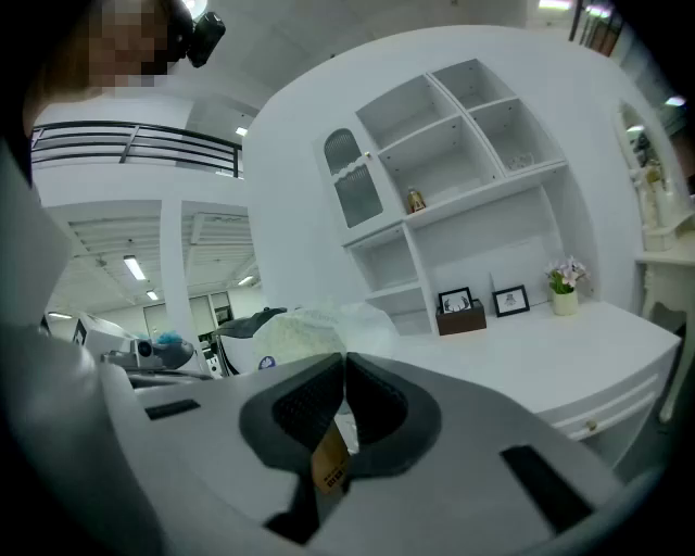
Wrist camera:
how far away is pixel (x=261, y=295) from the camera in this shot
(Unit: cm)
It's about 565.0 centimeters away.
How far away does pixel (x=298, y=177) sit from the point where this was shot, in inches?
Roughly 48.8 inches.
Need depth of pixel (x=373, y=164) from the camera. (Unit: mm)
Pixel (x=373, y=164) sits about 615 millimeters away.
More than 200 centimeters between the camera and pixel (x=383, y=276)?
no
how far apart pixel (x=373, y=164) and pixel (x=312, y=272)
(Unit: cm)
About 87.4 centimeters apart.
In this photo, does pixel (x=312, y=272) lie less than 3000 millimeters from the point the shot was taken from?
yes
